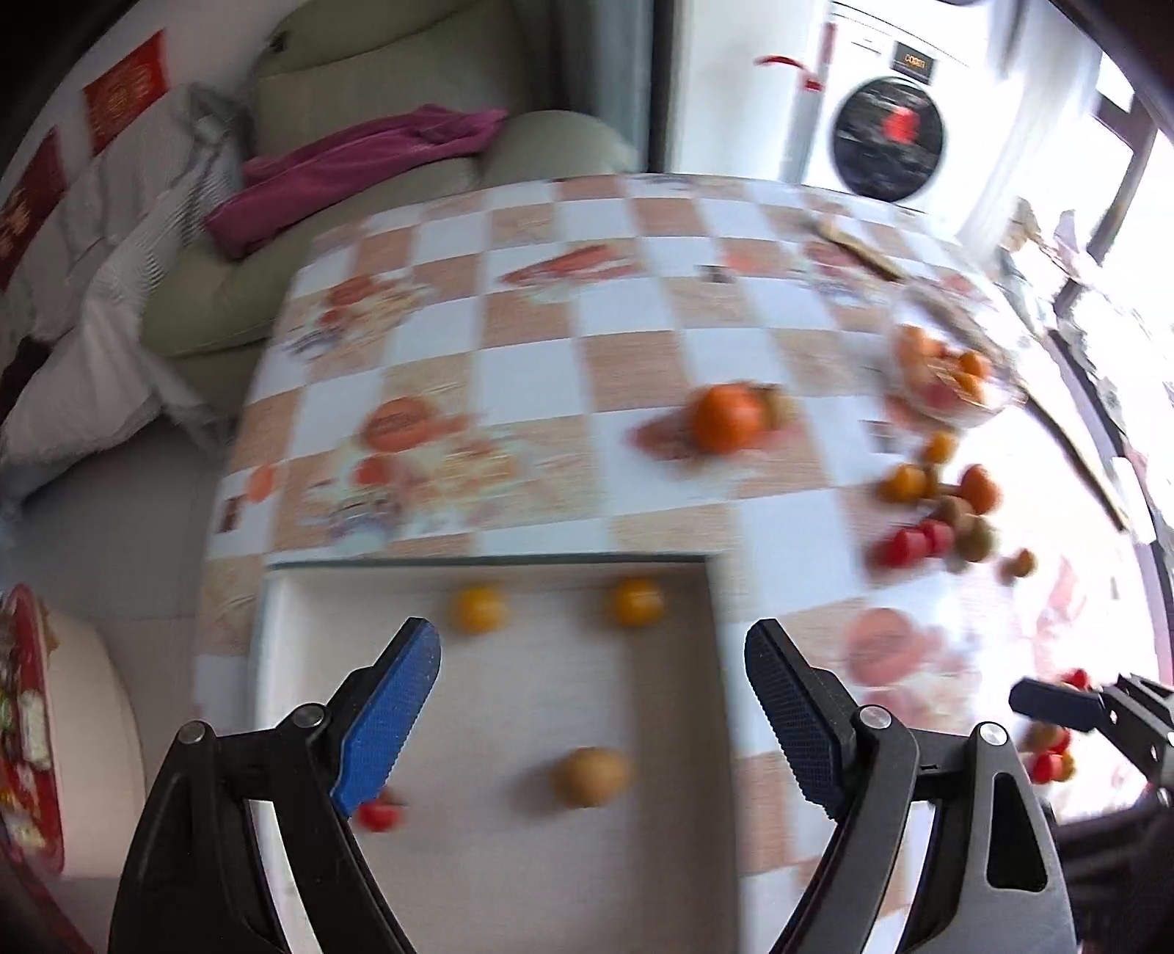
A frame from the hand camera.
If a gripper meant to grasp the rightmost of the red cherry tomato near (939, 534) or the small round yellow tomato near (637, 601) in the image slipped onto the other one, which did it end up grasping?
The small round yellow tomato.
Which of the red cherry tomato near (939, 534) or the small round yellow tomato near (637, 601) would come nearer the other if slid leftward in the camera's view?
The red cherry tomato.
